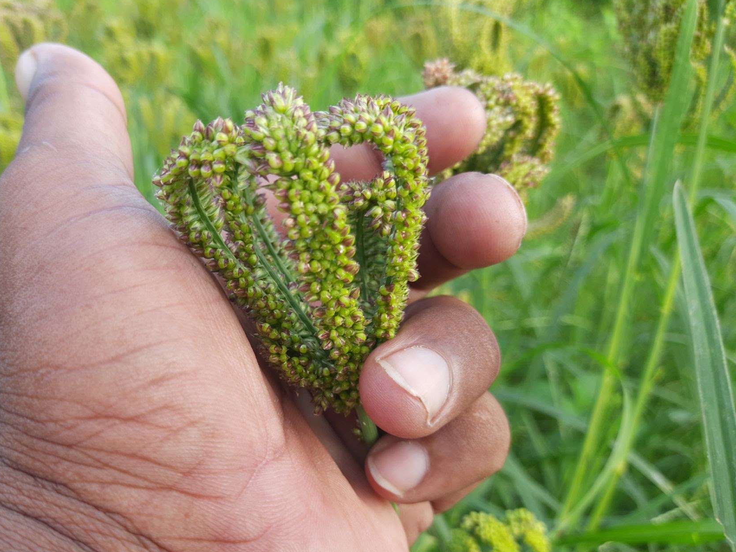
(1) I need to know: is the green millet seed near (x=322, y=229) over 70 millimetres from the camera? Reply YES or NO.
Solution: YES
(2) Along the viewing direction, how far away is the point at (x=200, y=548)? Reply in plain English.
Solution: The depth is 164 millimetres.
(3) Depth check: which is nearer the camera, the point at (x=503, y=115) or the point at (x=289, y=537)? Reply in plain English.
Solution: The point at (x=289, y=537).
(4) What's the camera's distance to the point at (x=256, y=540)? Reply in plain English.
Solution: About 167 millimetres from the camera.
